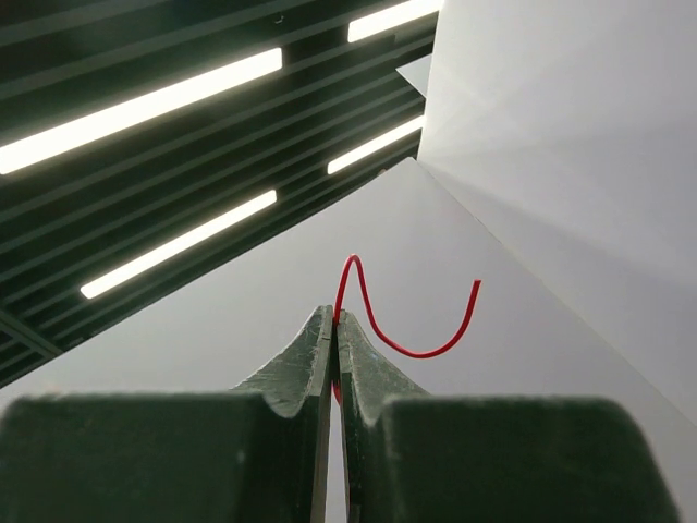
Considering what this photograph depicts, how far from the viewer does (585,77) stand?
455mm

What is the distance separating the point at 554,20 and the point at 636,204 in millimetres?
229

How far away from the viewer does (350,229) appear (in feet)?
2.559

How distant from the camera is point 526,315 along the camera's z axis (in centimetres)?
71.1

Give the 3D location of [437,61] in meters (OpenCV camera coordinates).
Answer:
(0.145, -0.304, 0.634)

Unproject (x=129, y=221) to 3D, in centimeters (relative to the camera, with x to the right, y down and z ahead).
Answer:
(-103.7, -21.5, 208.8)

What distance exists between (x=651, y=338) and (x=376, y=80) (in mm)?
2346

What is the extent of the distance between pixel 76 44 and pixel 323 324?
1726 millimetres

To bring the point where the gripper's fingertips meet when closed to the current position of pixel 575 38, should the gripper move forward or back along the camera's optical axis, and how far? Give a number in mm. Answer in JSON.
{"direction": "forward", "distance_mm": 289}

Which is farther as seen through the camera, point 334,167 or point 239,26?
point 334,167

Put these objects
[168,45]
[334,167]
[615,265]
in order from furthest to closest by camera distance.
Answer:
[334,167], [168,45], [615,265]

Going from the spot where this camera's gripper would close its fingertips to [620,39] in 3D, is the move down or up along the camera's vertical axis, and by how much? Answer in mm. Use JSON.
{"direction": "up", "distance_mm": 234}

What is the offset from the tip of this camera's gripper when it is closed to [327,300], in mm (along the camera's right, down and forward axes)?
(-19, 39, 554)

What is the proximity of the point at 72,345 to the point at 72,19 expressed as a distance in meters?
1.867

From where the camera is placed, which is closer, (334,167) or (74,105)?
(74,105)

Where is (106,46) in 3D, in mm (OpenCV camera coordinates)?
(-811, -760, 1464)

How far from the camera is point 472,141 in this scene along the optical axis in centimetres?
68.2

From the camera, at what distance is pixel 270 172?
8.411 ft

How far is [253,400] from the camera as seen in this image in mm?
34

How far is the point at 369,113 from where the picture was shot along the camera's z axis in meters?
2.832

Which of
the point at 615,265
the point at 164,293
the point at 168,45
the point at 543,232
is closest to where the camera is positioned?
the point at 615,265

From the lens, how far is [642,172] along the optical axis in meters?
0.468

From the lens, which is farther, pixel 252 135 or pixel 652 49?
pixel 252 135

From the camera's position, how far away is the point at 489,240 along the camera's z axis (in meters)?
0.786

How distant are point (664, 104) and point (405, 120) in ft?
9.679

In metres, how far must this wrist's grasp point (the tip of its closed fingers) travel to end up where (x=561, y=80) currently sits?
0.475

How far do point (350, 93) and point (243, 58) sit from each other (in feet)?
2.755
